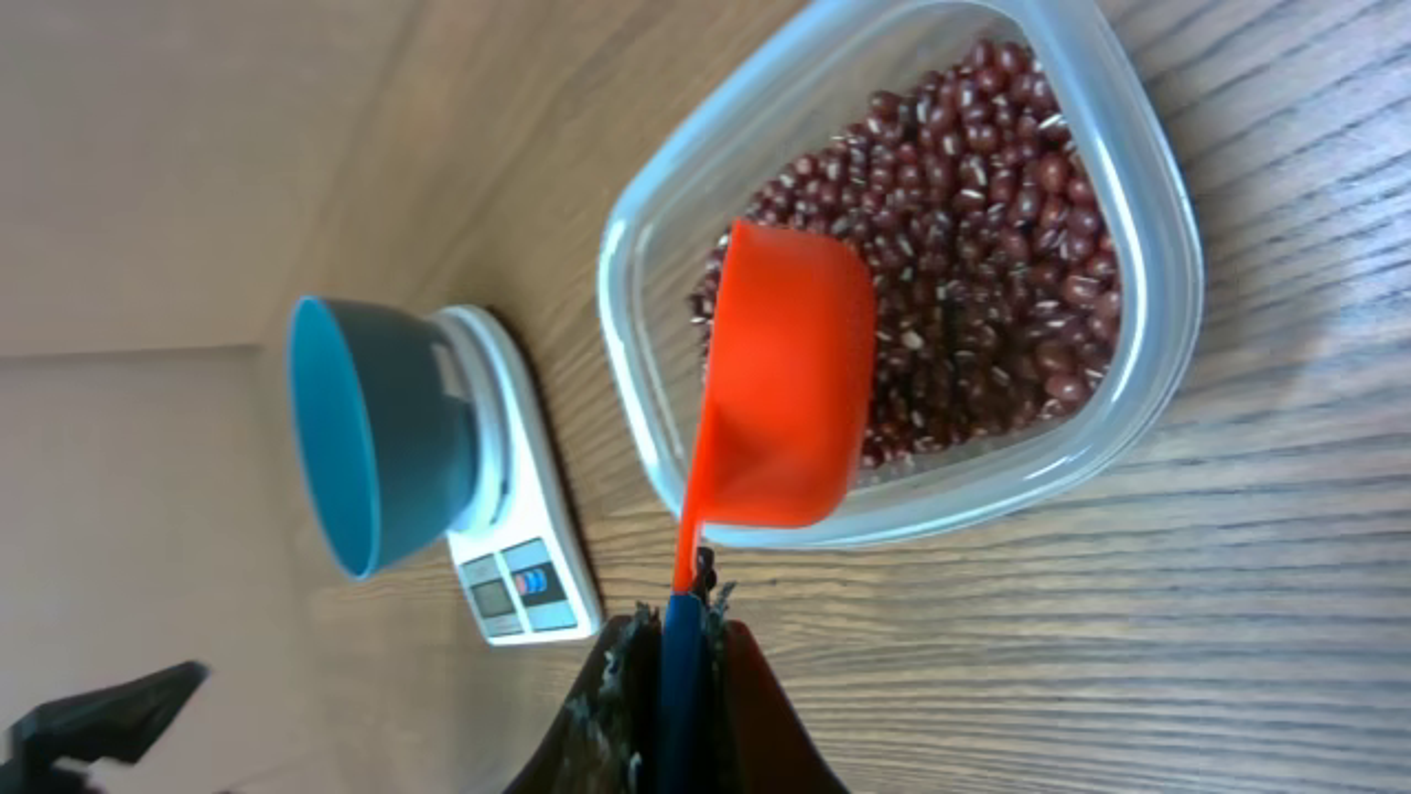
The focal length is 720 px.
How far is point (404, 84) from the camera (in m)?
0.528
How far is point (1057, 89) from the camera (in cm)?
12.6
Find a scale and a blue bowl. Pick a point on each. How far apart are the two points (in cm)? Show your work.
Scale: pixel (516, 554), depth: about 43.5 cm
Blue bowl: pixel (384, 431), depth: about 35.8 cm
Gap in the image plane: about 9.2 cm
Depth gap = 43.5 - 35.8 = 7.7 cm
Distance = sqrt(gap in the image plane^2 + depth gap^2) = sqrt(9.2^2 + 7.7^2) = 12.0 cm
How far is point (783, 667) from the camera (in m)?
0.301
